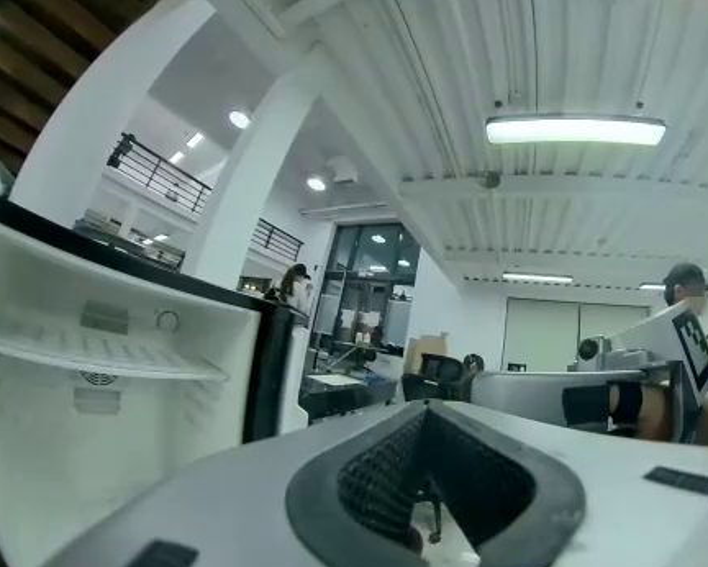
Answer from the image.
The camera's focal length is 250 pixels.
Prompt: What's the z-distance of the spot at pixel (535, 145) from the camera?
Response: about 156.4cm

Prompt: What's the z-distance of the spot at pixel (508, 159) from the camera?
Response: about 184.3cm

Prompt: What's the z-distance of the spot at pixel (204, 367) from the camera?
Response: about 44.4cm

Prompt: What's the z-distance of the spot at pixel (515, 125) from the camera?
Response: about 118.2cm

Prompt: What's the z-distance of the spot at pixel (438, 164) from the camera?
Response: about 228.0cm

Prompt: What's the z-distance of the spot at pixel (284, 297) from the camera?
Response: about 288.8cm

